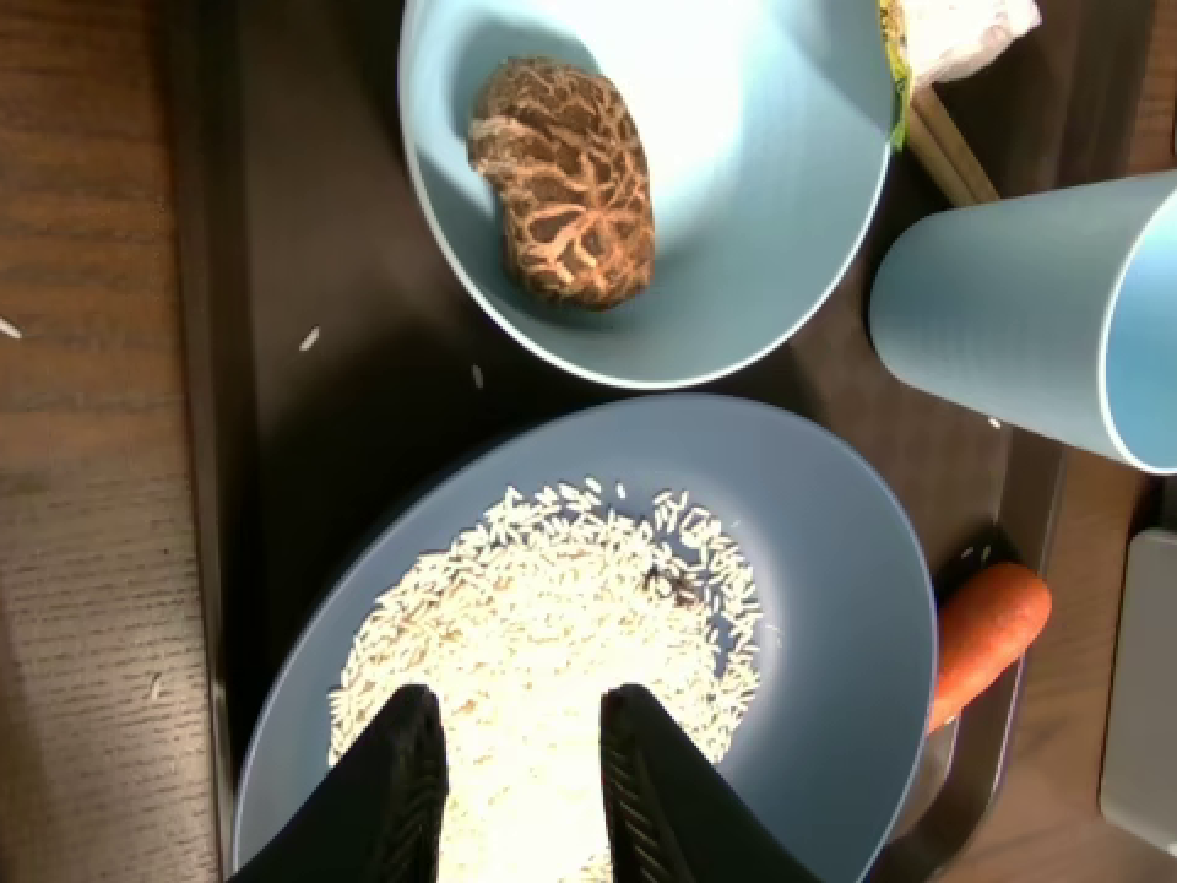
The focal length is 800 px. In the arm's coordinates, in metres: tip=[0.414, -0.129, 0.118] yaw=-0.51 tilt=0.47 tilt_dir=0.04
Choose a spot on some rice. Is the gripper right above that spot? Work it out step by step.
Rice: at (562, 609)
Going straight down, the gripper lands at: (371, 532)
Error right in the image ≈ 0.066 m
Error up in the image ≈ -0.046 m
Image right, in the arm's axes = (cos(yaw), sin(yaw)) = (cos(-0.51), sin(-0.51)) = (0.873, -0.488)
Image up, in the arm's axes = (-sin(yaw), cos(yaw)) = (0.488, 0.873)
Move = error right × image right + error up × image up = 0.066 × (0.873, -0.488) + (-0.046) × (0.488, 0.873) = (0.035, -0.072) m
Target = tip + move = (0.414, -0.129) + (0.035, -0.072) = (0.449, -0.201) m
Distance to move = √(0.035² + (-0.072)²) = 0.080 m
Lined up (within 0.02 m)? 0.080 ≥ 0.02, so no
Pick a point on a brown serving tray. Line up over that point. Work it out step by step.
Brown serving tray: at (334, 425)
Going straight down, the gripper lands at: (371, 532)
Error right in the image ≈ 0.002 m
Error up in the image ≈ 0.014 m
Image right, in the arm's axes = (cos(yaw), sin(yaw)) = (cos(-0.51), sin(-0.51)) = (0.873, -0.488)
Image up, in the arm's axes = (-sin(yaw), cos(yaw)) = (0.488, 0.873)
Move = error right × image right + error up × image up = 0.002 × (0.873, -0.488) + 0.014 × (0.488, 0.873) = (0.009, 0.011) m
Target = tip + move = (0.414, -0.129) + (0.009, 0.011) = (0.423, -0.118) m
Distance to move = √(0.009² + 0.011²) = 0.014 m
Lined up to begin with (within 0.02 m)? 0.014 < 0.02, so yes
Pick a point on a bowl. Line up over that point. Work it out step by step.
Bowl: at (754, 82)
Going straight down, the gripper lands at: (371, 532)
Error right in the image ≈ 0.110 m
Error up in the image ≈ 0.102 m
Image right, in the arm's axes = (cos(yaw), sin(yaw)) = (cos(-0.51), sin(-0.51)) = (0.873, -0.488)
Image up, in the arm's axes = (-sin(yaw), cos(yaw)) = (0.488, 0.873)
Move = error right × image right + error up × image up = 0.110 × (0.873, -0.488) + 0.102 × (0.488, 0.873) = (0.146, 0.035) m
Target = tip + move = (0.414, -0.129) + (0.146, 0.035) = (0.560, -0.094) m
Distance to move = √(0.146² + 0.035²) = 0.150 m
Lined up to begin with (within 0.02 m)? 0.150 ≥ 0.02, so no
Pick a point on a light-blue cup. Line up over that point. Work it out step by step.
Light-blue cup: at (1087, 305)
Going straight down, the gripper lands at: (371, 532)
Error right in the image ≈ 0.159 m
Error up in the image ≈ 0.047 m
Image right, in the arm's axes = (cos(yaw), sin(yaw)) = (cos(-0.51), sin(-0.51)) = (0.873, -0.488)
Image up, in the arm's axes = (-sin(yaw), cos(yaw)) = (0.488, 0.873)
Move = error right × image right + error up × image up = 0.159 × (0.873, -0.488) + 0.047 × (0.488, 0.873) = (0.162, -0.037) m
Target = tip + move = (0.414, -0.129) + (0.162, -0.037) = (0.576, -0.166) m
Distance to move = √(0.162² + (-0.037)²) = 0.166 m
Lined up to begin with (within 0.02 m)? 0.166 ≥ 0.02, so no
